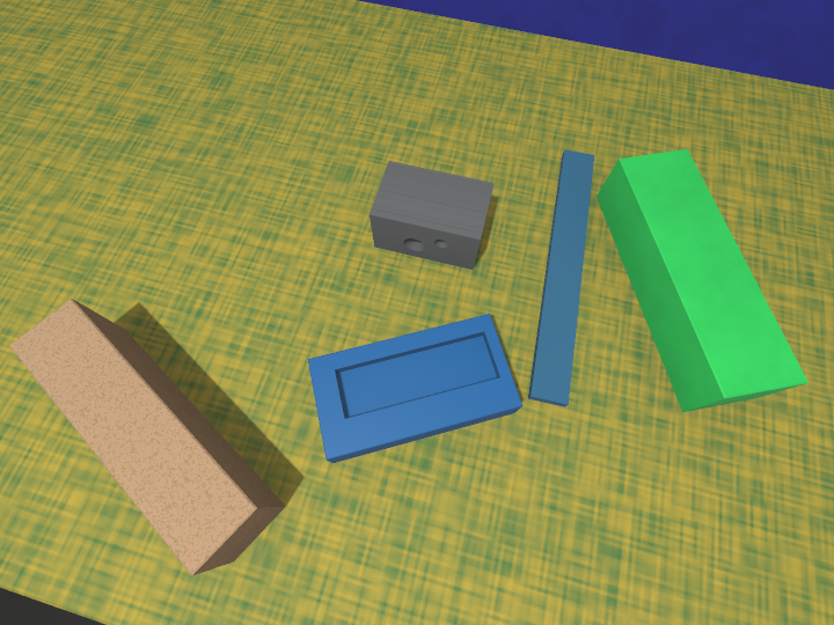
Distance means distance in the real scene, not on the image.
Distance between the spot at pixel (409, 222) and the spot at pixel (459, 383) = 11 cm
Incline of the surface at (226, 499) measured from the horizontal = 0 degrees
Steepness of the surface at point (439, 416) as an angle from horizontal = 0 degrees
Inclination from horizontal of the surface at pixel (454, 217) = 0 degrees
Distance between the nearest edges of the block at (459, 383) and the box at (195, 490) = 4 cm
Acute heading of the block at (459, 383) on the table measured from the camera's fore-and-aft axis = 75 degrees
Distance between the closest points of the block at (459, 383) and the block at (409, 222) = 4 cm
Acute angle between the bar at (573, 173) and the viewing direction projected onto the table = 13 degrees
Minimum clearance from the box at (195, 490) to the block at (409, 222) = 16 cm
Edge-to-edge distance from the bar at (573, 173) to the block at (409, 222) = 5 cm
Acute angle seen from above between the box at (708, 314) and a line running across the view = 80 degrees
